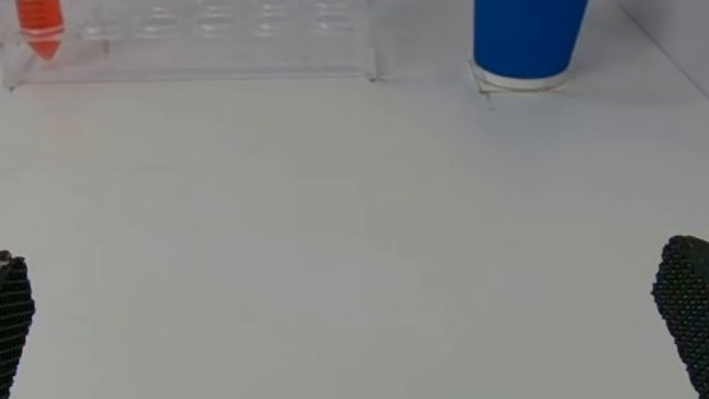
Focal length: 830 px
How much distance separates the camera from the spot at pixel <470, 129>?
~48.3cm

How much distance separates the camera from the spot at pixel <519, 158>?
~45.5cm

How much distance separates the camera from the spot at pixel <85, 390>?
~29.5cm

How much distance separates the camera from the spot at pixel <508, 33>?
~51.0cm

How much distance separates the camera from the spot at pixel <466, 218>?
~40.4cm

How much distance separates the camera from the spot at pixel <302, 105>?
~50.5cm

